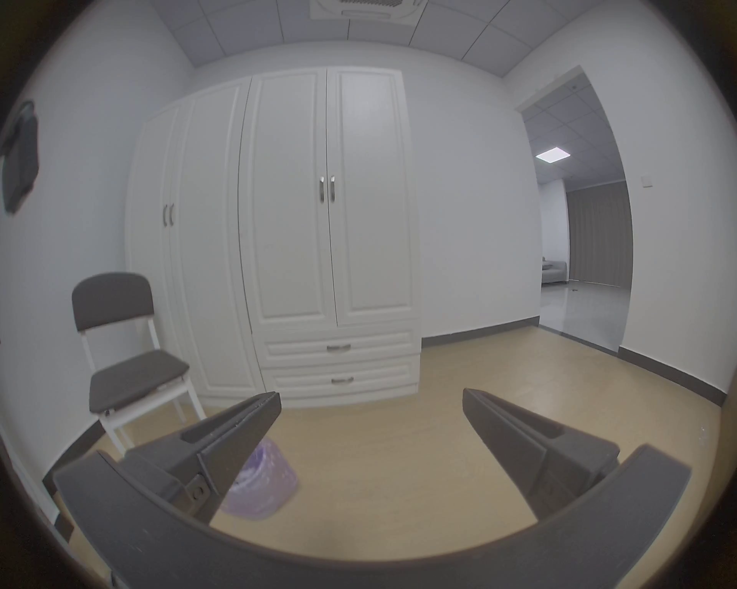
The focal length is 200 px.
Depth estimate for pixel [260, 201], please. A rough figure will do.
29 inches
If I'm looking through this camera, how far away is pixel [385, 139]? A rough figure will do.
30 inches
Find the distance between pixel [515, 161] and the camera. A rough figure will do.
56 inches
